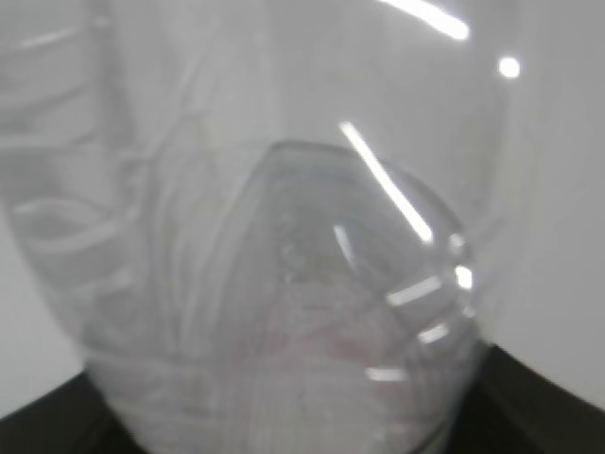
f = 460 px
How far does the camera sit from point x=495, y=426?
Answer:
Looks like 6.7 centimetres.
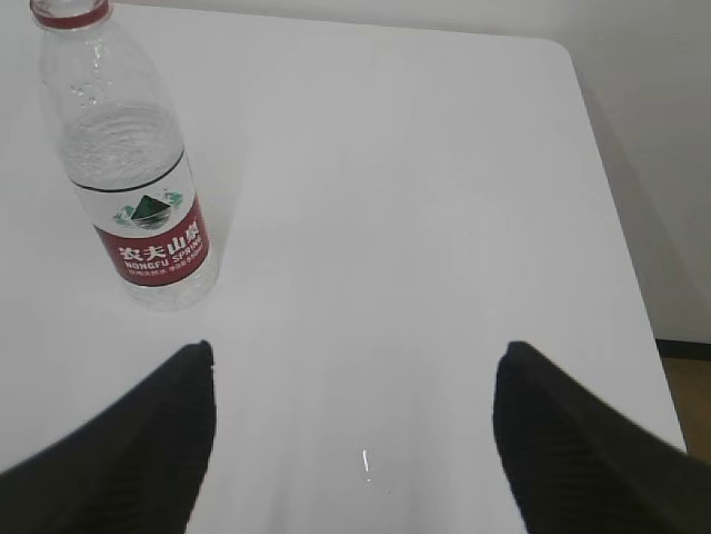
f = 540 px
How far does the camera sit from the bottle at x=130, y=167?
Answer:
Looks like 28.1 centimetres.
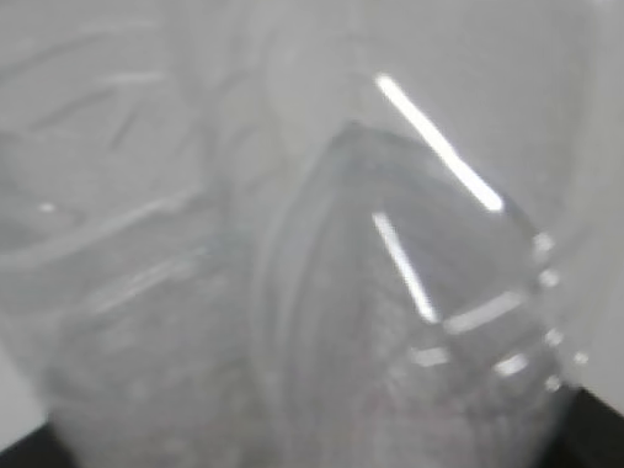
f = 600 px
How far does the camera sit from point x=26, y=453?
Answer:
Looks like 7.6 centimetres.
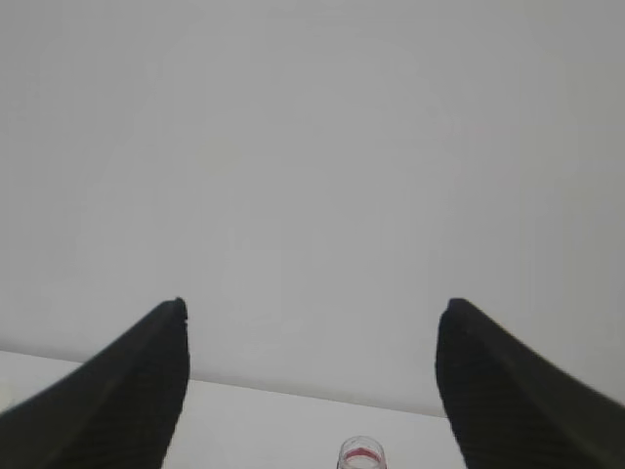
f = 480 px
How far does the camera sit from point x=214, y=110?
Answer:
Looks like 59.8 centimetres.
